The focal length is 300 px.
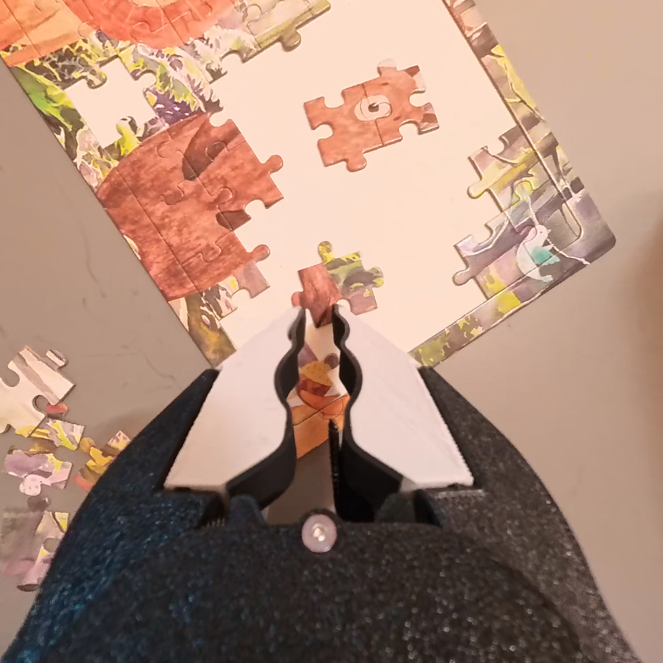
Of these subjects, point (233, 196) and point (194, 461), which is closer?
point (194, 461)

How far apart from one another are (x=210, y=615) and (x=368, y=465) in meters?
0.038

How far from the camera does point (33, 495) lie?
0.146m

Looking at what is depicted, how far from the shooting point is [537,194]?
167 mm

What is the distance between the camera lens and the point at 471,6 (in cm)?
16.5

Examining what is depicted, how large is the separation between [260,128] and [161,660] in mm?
190

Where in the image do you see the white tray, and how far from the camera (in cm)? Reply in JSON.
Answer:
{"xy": [392, 197], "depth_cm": 16.2}

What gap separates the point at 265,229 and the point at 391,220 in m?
0.066

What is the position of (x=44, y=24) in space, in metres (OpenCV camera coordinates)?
(-0.142, -0.151, 0.149)

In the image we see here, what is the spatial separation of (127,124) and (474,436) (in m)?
0.204

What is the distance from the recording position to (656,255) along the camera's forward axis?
0.561 feet

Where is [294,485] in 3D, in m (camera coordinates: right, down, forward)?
(-0.020, 0.081, 0.157)

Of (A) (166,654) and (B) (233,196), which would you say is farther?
(B) (233,196)

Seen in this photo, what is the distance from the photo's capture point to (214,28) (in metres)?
0.155

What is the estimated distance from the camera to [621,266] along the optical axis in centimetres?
17.0

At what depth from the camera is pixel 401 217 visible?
16.2 cm

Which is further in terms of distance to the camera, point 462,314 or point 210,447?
point 462,314

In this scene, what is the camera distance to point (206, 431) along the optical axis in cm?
7.3
